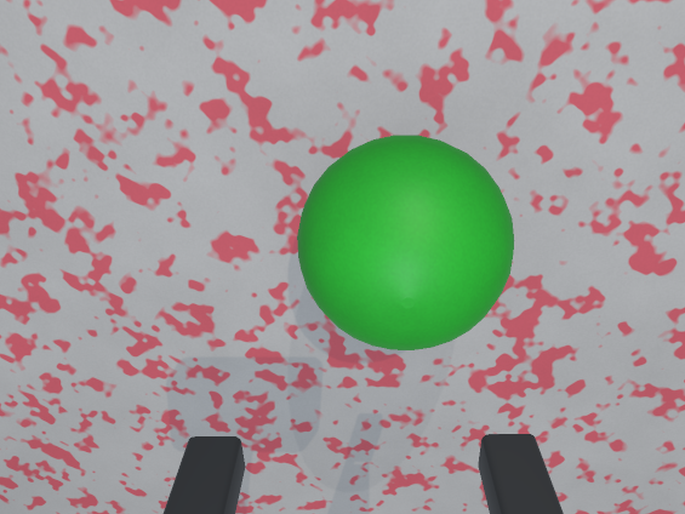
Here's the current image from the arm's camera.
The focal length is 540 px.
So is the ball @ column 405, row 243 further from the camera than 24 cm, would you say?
no
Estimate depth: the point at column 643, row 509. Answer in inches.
Looks like 9.2 in.
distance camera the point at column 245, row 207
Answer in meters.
Approximately 0.175 m.
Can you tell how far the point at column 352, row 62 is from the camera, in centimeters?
I'd say 15.1 cm.
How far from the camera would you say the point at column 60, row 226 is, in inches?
Close to 7.2 in.
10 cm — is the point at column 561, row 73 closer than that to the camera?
no
